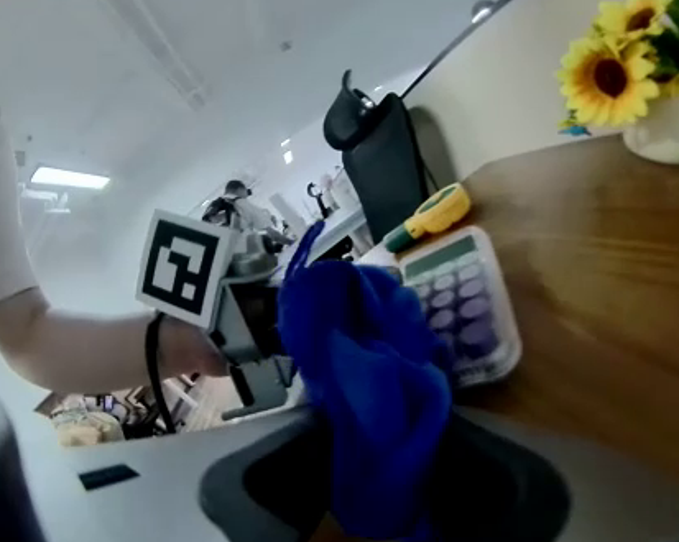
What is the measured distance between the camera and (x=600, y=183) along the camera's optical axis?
6.31 inches

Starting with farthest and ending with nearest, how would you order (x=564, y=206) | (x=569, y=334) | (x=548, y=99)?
(x=548, y=99)
(x=564, y=206)
(x=569, y=334)

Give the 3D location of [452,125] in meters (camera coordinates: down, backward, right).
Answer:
(-0.376, -0.536, 0.274)

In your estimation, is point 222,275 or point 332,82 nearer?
point 222,275

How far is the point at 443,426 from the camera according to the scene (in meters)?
0.074

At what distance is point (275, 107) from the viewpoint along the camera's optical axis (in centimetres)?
337.1

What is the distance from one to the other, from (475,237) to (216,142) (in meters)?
4.309

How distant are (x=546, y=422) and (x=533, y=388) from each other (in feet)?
0.065

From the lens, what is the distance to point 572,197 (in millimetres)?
179

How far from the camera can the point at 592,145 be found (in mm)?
227

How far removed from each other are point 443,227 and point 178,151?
4456 mm

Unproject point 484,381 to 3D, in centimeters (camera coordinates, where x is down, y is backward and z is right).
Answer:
(5.6, -10.2, 7.0)

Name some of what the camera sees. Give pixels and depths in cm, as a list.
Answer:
- cloth [360,362]: 8.9 cm
- calculator [466,294]: 14.2 cm

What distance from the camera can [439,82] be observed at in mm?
479

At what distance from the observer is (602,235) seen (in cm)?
12.0

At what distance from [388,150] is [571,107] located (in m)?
0.556

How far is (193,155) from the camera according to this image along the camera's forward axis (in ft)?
11.498

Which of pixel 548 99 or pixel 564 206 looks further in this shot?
pixel 548 99
